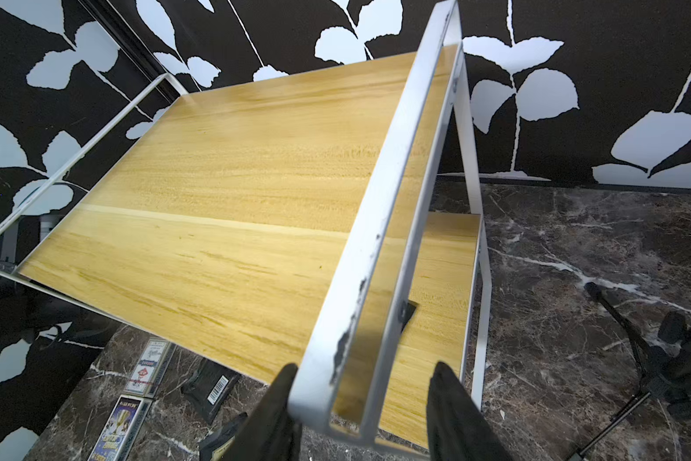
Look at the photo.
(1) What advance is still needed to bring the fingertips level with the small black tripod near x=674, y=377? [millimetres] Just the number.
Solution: 99
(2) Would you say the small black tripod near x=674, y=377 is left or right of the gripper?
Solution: right
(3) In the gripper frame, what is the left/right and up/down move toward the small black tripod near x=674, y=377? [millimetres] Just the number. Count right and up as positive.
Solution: [259, -141]
